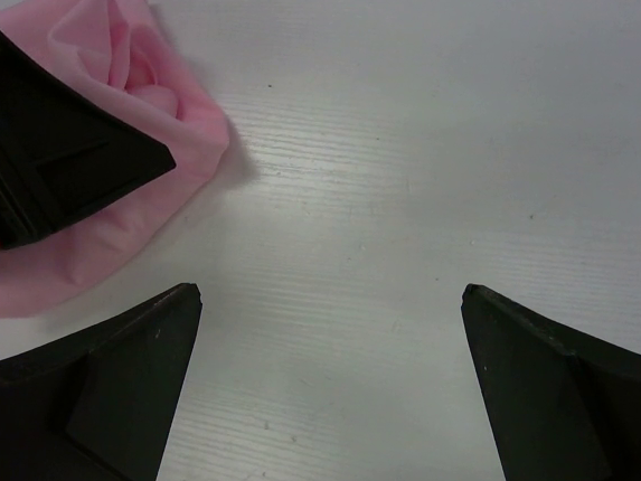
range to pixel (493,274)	242 millimetres
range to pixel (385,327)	249 millimetres
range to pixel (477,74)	255 millimetres
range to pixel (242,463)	255 millimetres
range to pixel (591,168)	239 millimetres
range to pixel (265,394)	257 millimetres
